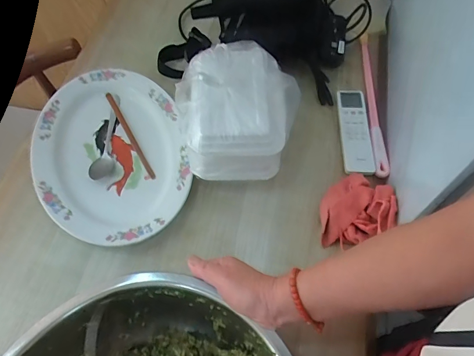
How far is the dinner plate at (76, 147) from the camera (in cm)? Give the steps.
Endpoints: (111, 68), (111, 246)
Actual span ~ 29.3 cm
Apparent span = 246 - 68 = 178 px
Focal length ~ 370 px
Depth = focal length * actual span / apparent span = 370 * 29.3 / 178 = 60.9 cm
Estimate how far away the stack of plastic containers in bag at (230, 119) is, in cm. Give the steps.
Endpoints: (238, 41), (237, 180)
Actual span ~ 21.1 cm
Apparent span = sqrt((238 - 237)**2 + (180 - 41)**2) = 139 px
Depth = focal length * actual span / apparent span = 370 * 21.1 / 139 = 56.2 cm
